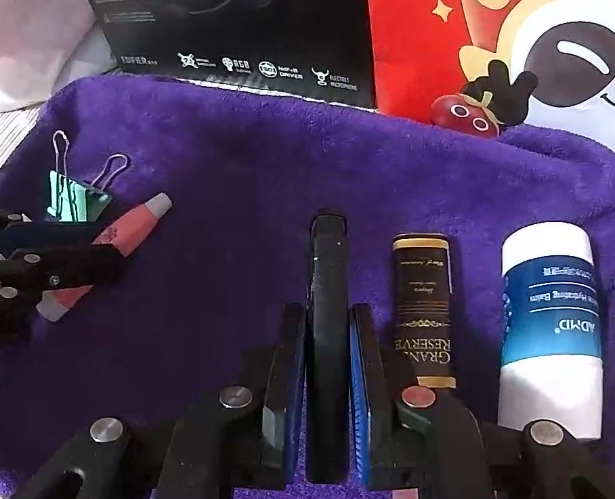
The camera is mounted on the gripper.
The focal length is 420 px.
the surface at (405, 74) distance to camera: 17 centimeters.
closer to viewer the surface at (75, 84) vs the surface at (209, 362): The surface at (209, 362).
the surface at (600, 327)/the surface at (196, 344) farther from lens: The surface at (196, 344).
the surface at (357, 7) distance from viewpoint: 17 centimeters.
